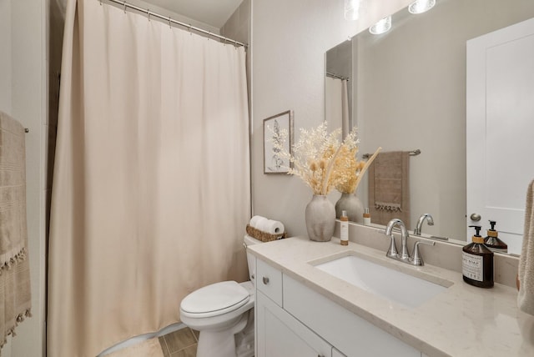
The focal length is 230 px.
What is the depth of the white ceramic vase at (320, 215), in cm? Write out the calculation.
Endpoints: (320, 194), (320, 242)
Actual span ≈ 25.1 cm
Span in pixels = 242 − 194 = 48 px
Distance from the camera = focal length × actual span ÷ span in pixels = 230 × 25.1 ÷ 48 = 120.3 cm
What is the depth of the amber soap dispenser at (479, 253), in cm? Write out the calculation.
Endpoints: (477, 225), (477, 287)
Actual span ≈ 19.5 cm
Span in pixels = 287 − 225 = 62 px
Distance from the camera = focal length × actual span ÷ span in pixels = 230 × 19.5 ÷ 62 = 72.3 cm
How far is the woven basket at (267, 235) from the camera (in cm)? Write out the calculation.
Endpoints: (245, 228), (285, 237)
Actual span ≈ 28.3 cm
Span in pixels = √((285 − 245)² + (237 − 228)²) = 41 px
Distance from the camera = focal length × actual span ÷ span in pixels = 230 × 28.3 ÷ 41 = 158.8 cm
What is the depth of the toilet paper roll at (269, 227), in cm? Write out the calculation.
Endpoints: (255, 223), (284, 230)
Actual span ≈ 19.8 cm
Span in pixels = √((284 − 255)² + (230 − 223)²) = 30 px
Distance from the camera = focal length × actual span ÷ span in pixels = 230 × 19.8 ÷ 30 = 151.8 cm
